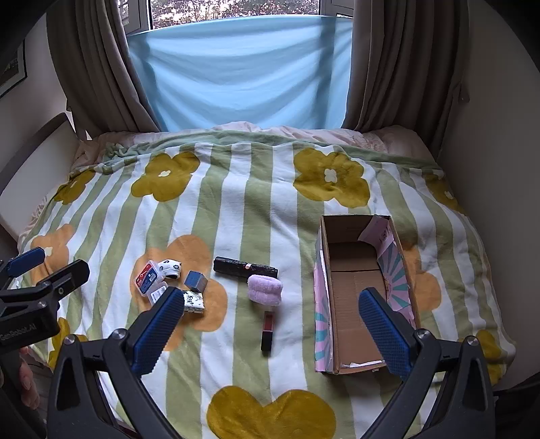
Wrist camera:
Question: Camera-to-tube at [267, 331] range (mm)? Return JSON.
Answer: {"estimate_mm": 366}

